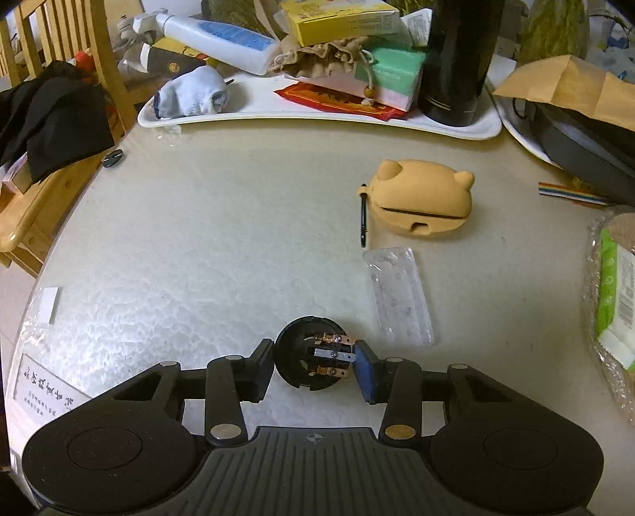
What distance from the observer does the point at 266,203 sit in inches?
8.90

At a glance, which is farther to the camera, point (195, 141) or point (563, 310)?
point (195, 141)

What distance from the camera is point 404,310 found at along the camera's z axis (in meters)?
0.179

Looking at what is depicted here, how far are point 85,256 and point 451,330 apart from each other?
0.315 m

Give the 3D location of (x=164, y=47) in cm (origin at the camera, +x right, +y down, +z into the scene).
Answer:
(-20.0, -30.4, 27.2)

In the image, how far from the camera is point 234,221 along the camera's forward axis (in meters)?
0.221

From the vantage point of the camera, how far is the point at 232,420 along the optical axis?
60 mm

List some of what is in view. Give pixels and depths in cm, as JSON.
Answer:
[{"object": "worktop", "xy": [218, 238], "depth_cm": 21.5}, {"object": "black plug", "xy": [311, 351], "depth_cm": 13.9}]

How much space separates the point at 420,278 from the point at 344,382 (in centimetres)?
8.3

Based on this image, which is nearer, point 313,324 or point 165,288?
point 313,324

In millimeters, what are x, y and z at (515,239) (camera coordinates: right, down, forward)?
(158, -28, 194)

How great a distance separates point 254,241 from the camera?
211 millimetres

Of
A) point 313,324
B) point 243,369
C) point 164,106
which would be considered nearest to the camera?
point 243,369

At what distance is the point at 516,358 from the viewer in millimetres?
156

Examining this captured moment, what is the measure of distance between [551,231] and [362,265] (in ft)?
0.582

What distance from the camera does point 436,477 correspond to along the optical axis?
0.042 metres

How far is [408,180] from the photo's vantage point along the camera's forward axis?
0.161m

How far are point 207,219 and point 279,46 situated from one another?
254 mm
